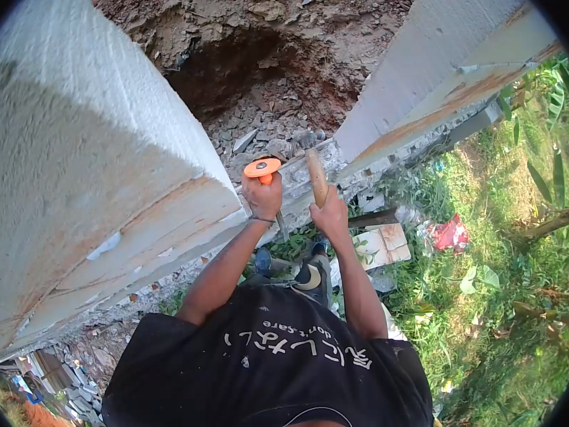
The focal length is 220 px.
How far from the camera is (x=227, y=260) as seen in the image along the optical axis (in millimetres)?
395

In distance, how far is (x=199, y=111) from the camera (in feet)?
2.547

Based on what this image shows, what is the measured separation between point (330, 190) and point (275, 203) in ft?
0.425

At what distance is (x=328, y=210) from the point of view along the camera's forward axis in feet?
1.541

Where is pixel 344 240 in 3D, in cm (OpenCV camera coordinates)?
(12.8, 5.7, 44.7)

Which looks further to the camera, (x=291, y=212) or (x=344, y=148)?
(x=291, y=212)

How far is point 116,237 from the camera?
125 mm

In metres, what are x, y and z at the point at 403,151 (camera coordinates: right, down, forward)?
(0.394, -0.205, 0.627)

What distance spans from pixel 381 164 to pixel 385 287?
3.320 feet

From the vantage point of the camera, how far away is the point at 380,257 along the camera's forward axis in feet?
4.308

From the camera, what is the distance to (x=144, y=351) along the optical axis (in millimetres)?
177

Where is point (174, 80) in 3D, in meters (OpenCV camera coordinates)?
(-0.359, -0.445, 0.556)

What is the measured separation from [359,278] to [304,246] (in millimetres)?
1002

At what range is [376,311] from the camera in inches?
15.35

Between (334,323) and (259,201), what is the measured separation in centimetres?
28.1

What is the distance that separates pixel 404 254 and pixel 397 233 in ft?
0.491

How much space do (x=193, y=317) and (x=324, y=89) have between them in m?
0.737

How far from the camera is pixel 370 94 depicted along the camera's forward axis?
0.935 feet

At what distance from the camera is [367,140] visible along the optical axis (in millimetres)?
372
